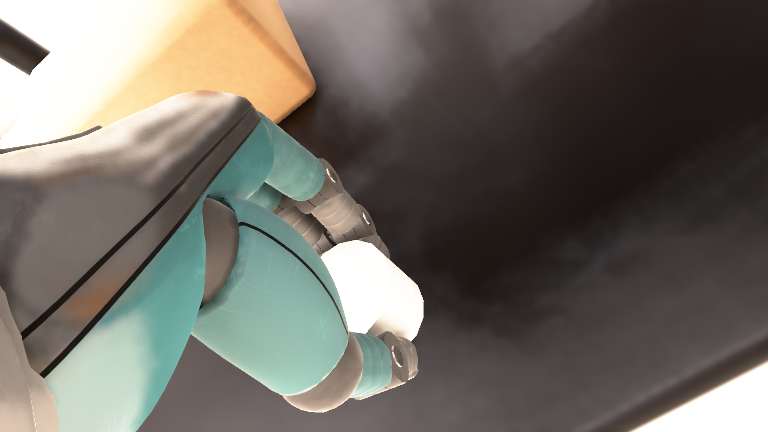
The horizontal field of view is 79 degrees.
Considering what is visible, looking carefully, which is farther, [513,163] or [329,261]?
[513,163]

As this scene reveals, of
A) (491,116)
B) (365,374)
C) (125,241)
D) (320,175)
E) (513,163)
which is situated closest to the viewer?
(125,241)

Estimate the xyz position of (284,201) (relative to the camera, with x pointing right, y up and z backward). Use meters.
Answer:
(-0.039, 0.006, -0.182)

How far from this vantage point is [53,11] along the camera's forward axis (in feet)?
6.413

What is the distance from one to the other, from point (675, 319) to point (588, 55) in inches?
5.90

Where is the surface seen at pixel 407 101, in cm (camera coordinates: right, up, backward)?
(1.6, 7.8, -31.5)

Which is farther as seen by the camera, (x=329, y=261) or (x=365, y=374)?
(x=329, y=261)

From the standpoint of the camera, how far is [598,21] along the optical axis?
26.4cm

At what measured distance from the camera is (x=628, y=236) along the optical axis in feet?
0.675

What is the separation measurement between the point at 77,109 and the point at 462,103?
261mm

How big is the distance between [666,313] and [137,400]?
0.192 metres

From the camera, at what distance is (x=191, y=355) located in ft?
1.036

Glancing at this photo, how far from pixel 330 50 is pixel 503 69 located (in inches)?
6.55

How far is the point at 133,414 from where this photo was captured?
0.213 feet

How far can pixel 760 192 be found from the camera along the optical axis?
187 mm

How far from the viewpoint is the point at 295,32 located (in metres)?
0.433

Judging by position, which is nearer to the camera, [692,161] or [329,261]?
[329,261]

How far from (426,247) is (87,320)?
0.689ft

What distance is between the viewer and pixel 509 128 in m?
0.263

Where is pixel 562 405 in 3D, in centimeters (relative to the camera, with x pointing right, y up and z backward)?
(7.3, -7.8, -19.0)

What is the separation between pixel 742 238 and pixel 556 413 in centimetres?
10.2

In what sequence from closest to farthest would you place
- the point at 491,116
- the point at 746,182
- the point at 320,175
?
the point at 320,175 < the point at 746,182 < the point at 491,116

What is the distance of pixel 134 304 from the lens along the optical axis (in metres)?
0.061
